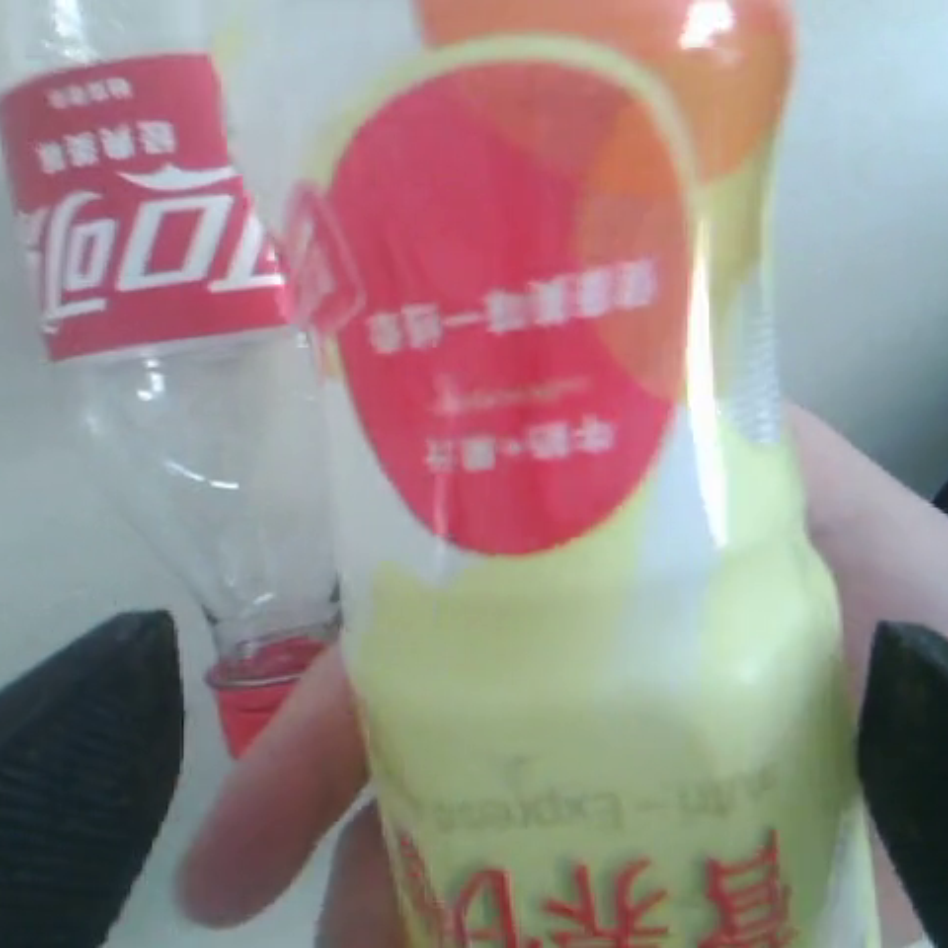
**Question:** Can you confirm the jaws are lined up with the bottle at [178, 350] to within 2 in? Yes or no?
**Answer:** No.

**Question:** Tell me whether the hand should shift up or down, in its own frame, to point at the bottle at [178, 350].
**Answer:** Up.

